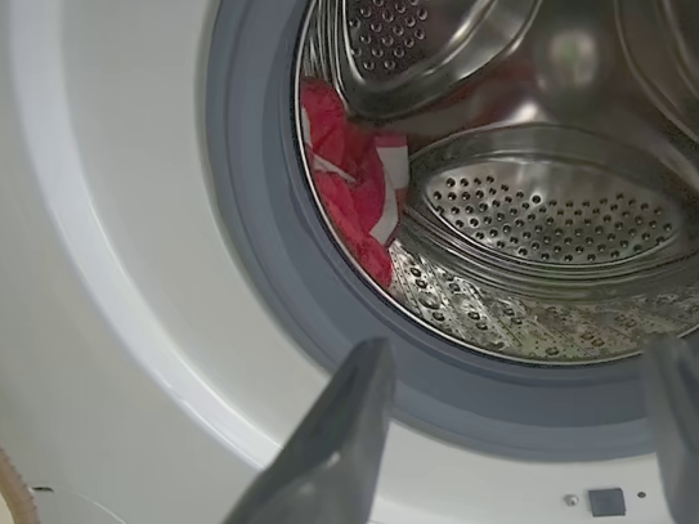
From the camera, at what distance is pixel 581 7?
594mm

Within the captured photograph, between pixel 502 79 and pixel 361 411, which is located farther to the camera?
pixel 502 79

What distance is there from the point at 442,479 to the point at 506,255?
0.390 meters

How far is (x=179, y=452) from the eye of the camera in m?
0.444

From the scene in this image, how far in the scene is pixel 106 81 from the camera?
361 millimetres

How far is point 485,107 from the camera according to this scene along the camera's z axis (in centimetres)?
67.5

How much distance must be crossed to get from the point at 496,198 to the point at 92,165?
448 millimetres

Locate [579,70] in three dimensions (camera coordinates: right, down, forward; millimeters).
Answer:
(227, -195, 623)

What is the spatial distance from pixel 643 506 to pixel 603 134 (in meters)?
0.414

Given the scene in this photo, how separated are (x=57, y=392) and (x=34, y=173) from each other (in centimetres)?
15.0

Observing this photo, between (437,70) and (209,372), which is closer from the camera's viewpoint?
(209,372)

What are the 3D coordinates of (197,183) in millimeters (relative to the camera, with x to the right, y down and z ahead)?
(-76, -40, 371)

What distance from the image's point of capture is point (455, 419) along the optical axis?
38.5cm

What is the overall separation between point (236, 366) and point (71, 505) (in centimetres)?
19.6

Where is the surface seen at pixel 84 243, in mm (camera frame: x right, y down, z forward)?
(-139, -8, 395)

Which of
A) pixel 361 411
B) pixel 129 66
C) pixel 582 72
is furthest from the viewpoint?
pixel 582 72

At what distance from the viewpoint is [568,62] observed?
2.050ft

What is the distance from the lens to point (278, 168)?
0.385 metres

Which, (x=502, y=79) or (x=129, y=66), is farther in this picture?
(x=502, y=79)

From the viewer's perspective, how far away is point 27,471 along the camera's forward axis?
0.509 m

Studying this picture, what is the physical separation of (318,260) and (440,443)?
138mm

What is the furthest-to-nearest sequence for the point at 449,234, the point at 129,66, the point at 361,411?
1. the point at 449,234
2. the point at 129,66
3. the point at 361,411

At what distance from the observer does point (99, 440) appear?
0.464 metres
